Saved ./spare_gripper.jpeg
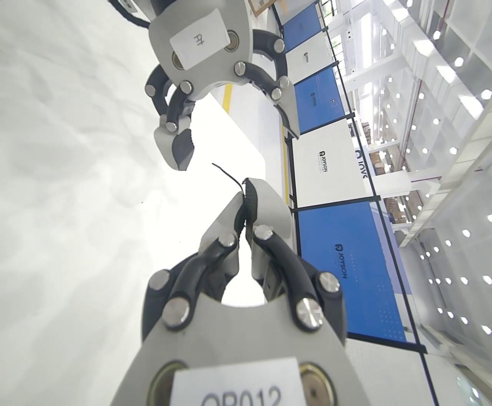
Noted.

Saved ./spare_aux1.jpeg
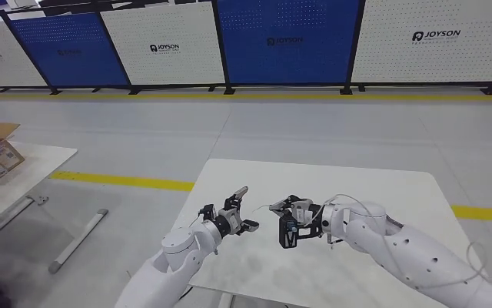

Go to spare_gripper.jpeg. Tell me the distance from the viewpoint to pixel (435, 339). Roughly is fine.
4.1 metres.
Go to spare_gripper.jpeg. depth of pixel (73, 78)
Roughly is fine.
0.2 metres.
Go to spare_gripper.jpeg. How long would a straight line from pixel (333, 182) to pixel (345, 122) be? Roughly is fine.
0.9 metres.
